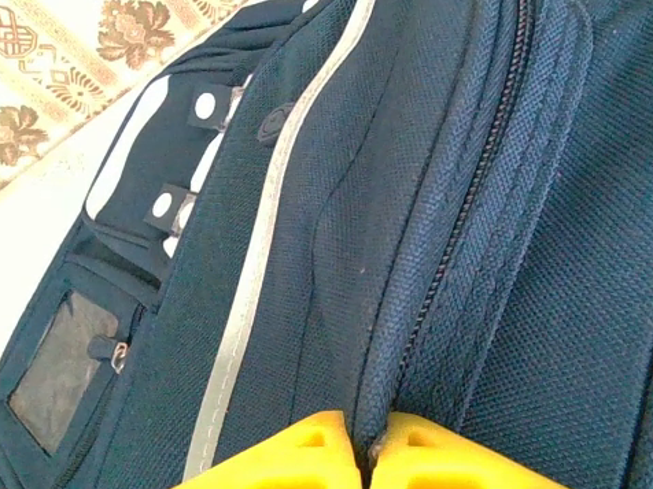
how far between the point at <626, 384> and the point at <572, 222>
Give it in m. 0.030 meters
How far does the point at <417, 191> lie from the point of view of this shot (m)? 0.092 meters
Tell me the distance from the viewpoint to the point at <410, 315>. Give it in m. 0.086 meters
